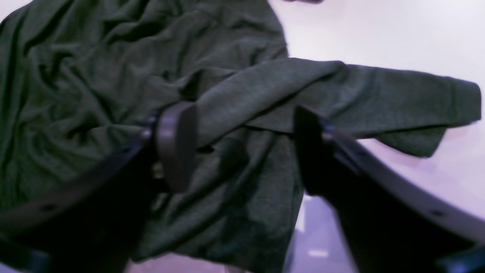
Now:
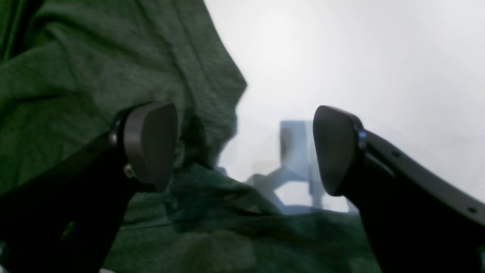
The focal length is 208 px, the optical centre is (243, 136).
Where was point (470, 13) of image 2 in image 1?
[408, 36]
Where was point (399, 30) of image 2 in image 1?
[370, 53]
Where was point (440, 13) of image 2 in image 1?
[391, 39]
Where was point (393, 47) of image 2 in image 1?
[370, 62]
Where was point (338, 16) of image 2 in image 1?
[331, 52]
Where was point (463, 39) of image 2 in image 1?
[411, 49]
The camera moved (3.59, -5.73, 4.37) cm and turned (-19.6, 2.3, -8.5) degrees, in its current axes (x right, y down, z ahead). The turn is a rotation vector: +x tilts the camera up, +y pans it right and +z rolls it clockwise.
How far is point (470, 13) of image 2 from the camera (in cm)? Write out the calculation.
Same point in image 1: (408, 36)
Lens distortion: too large to triangulate
Estimated depth ≈ 10.0 cm
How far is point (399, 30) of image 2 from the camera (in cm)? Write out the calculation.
Same point in image 1: (370, 53)
Lens distortion: small
Corrected for the turn = (370, 53) rotated by (19.6, -2.3, 8.5) degrees = (402, -17)
Shift in y = -17 - 30 = -47 px
Pixels from centre = -17 - 136 = -153 px
Depth = (focal length × move down - pixels from centre × move ahead) / shift = (208 × (-5.73) - (-153) × 4.37) / (-47) = (-1191.84 - (-668.61)) / (-47) = -523.23 / (-47) = 11.1 cm
